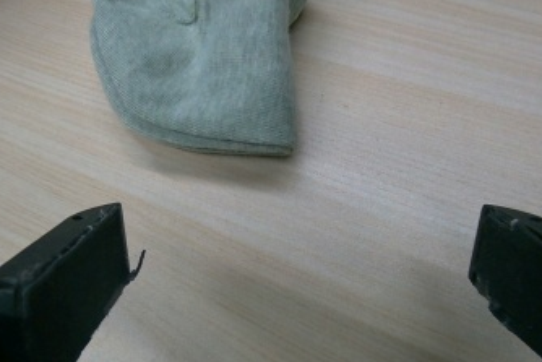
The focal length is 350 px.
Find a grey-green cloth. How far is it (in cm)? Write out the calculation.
Position in the image: (193, 60)
Opposite edges: (101, 77), (291, 77)
Size in pixels = 291 - 101 = 190 px
Real size ≈ 6.9 cm
Depth = focal length × real size / size in pixels = 350 × 6.9 / 190 = 12.7 cm
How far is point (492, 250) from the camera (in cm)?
7.9
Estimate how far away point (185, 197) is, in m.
0.136
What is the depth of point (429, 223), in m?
0.120
